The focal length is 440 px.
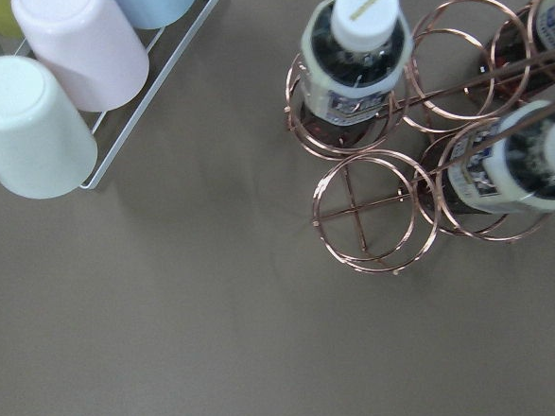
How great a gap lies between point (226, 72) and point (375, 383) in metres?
0.30

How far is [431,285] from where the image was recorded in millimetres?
384

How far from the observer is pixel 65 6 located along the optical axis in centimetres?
24.4

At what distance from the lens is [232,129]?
38.5 centimetres

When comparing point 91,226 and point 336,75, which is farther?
point 91,226

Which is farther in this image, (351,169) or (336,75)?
(351,169)

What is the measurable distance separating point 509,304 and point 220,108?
1.002 feet

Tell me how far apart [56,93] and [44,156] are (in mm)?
43

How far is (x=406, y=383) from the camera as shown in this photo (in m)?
0.39

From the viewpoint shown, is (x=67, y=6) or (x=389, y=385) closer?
(x=67, y=6)

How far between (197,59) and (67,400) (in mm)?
322

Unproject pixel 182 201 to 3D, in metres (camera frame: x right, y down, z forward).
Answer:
(-0.084, -0.005, 0.387)

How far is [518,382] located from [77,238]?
16.03 inches

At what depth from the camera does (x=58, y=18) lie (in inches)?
9.49

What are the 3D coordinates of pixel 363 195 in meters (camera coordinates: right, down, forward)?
(0.075, -0.011, 0.384)

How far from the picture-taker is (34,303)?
391 millimetres

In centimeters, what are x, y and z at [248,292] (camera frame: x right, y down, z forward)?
(-2.6, 7.4, 38.7)

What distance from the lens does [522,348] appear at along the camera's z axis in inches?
15.05

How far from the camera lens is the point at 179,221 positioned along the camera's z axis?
0.39m

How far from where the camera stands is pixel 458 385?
384 mm

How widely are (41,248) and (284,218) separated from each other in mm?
215
